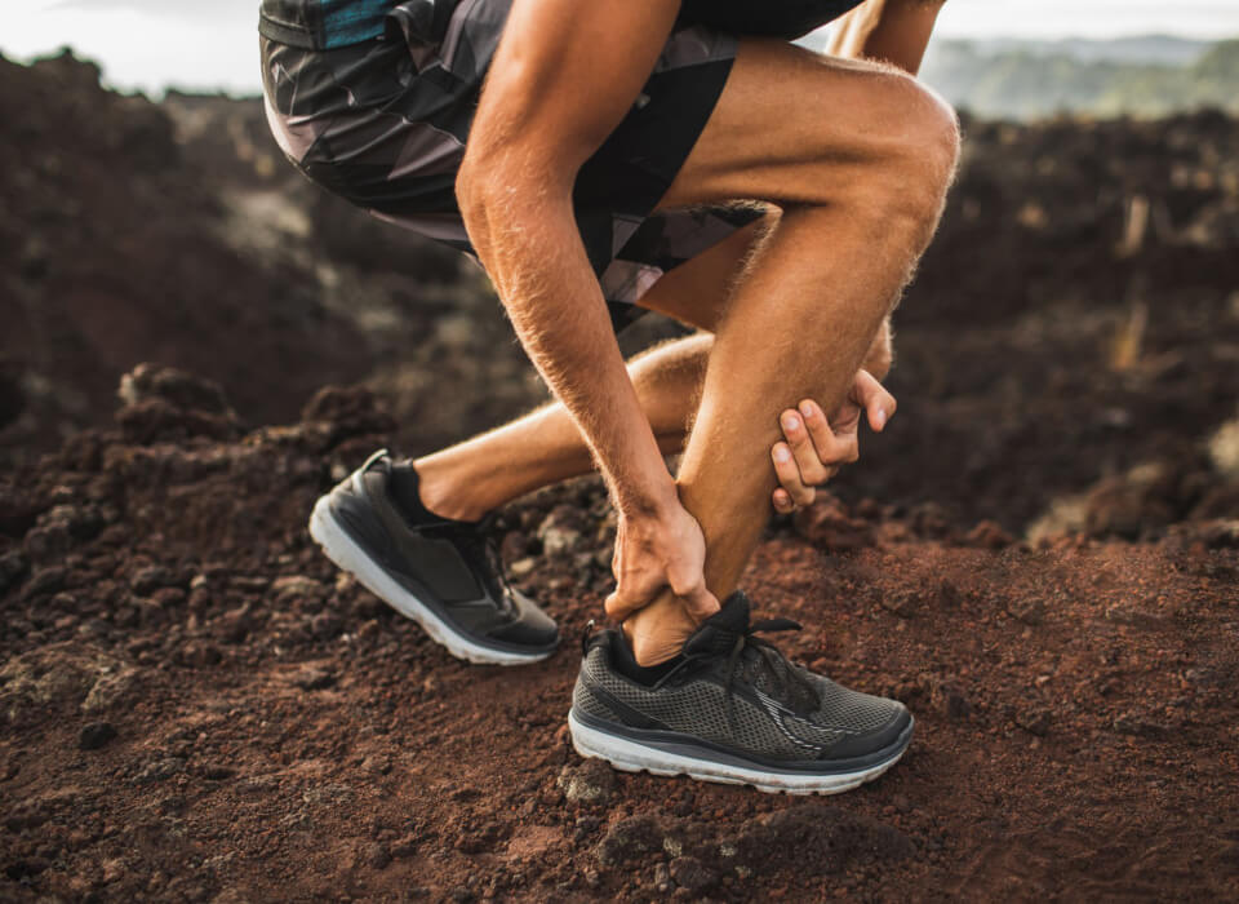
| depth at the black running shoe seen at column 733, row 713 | 1.059 metres |
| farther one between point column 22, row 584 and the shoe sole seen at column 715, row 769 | point column 22, row 584 |
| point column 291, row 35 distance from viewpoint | 1.002 metres |
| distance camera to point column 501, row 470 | 1.245 metres |
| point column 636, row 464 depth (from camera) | 0.978 metres |
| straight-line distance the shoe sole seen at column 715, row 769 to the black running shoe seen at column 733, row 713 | 0.050 metres |
